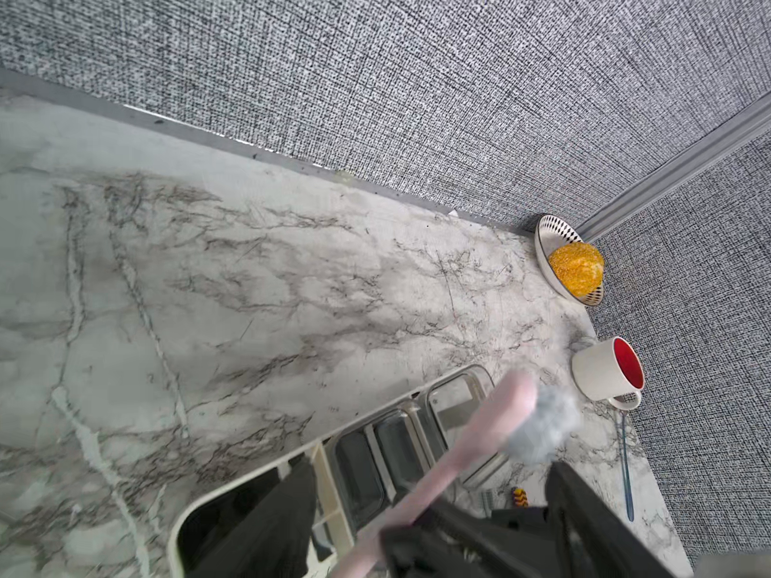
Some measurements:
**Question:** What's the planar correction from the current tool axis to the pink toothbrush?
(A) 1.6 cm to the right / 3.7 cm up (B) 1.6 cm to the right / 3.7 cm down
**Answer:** (A)

